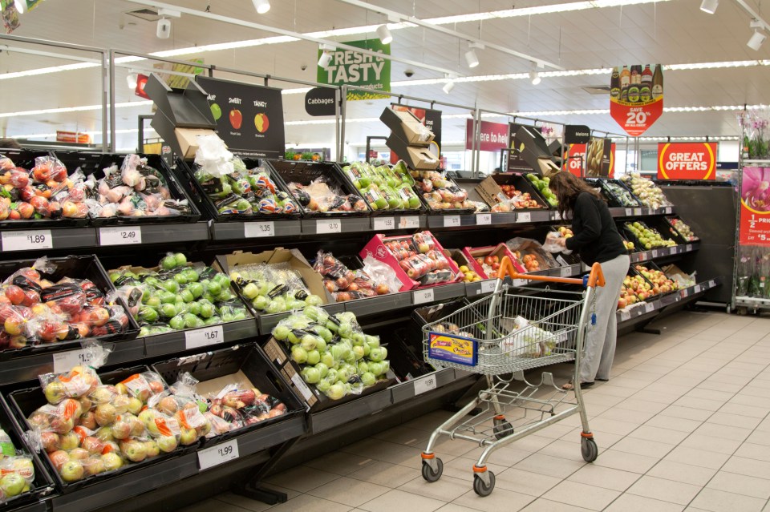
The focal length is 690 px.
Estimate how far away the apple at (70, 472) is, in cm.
222.7
